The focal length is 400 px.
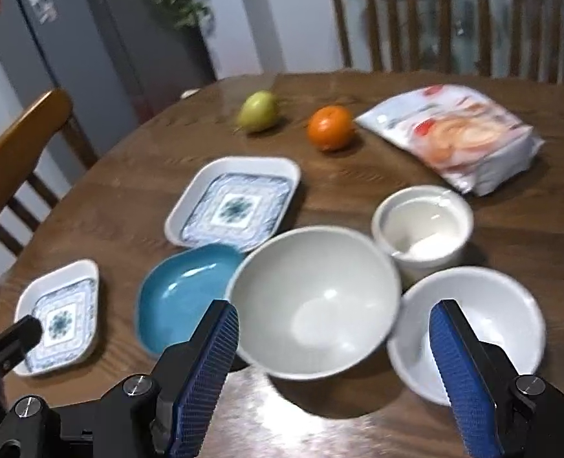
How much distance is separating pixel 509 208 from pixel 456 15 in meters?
1.104

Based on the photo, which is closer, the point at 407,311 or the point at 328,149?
the point at 407,311

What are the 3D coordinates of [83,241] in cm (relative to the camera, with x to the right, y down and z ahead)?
(-29.0, 2.2, 53.1)

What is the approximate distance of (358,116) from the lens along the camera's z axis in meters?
0.561

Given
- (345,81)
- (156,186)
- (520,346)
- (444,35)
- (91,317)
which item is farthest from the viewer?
(444,35)

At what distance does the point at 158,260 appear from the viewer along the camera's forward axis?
465mm

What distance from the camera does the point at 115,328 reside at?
41.1 cm

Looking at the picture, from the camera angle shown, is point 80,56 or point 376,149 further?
point 80,56

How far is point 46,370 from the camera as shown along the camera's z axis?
1.230ft

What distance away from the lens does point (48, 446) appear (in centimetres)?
6.8

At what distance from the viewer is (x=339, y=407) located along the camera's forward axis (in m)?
0.299

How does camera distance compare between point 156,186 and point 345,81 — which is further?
point 345,81

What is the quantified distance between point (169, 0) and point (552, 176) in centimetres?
136.6

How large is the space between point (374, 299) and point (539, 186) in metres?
0.247

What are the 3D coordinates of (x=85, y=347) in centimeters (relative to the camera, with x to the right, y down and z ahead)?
(-22.1, 13.2, 39.2)

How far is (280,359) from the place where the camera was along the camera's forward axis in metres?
0.314

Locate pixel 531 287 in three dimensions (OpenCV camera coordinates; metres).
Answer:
(0.227, 0.058, 0.313)

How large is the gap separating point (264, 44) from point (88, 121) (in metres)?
0.786

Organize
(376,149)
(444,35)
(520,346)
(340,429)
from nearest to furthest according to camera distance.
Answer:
1. (520,346)
2. (340,429)
3. (376,149)
4. (444,35)

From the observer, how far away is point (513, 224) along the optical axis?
36.4 cm

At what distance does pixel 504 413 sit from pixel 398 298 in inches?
8.72

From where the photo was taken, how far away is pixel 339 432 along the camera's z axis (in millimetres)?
284

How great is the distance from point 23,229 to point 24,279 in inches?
61.82
